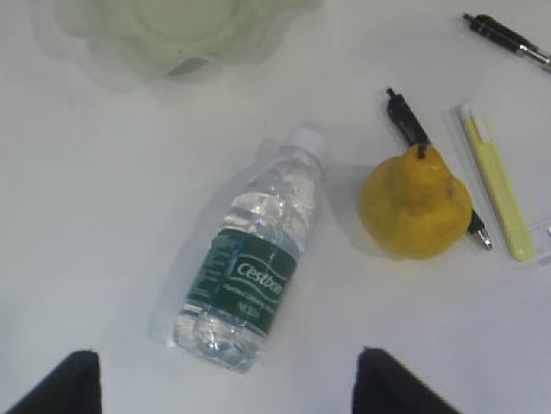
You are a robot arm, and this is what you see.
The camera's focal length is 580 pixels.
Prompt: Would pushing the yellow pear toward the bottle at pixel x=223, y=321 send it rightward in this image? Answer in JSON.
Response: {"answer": "no"}

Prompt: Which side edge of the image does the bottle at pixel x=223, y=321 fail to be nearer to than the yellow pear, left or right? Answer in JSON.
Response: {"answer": "right"}

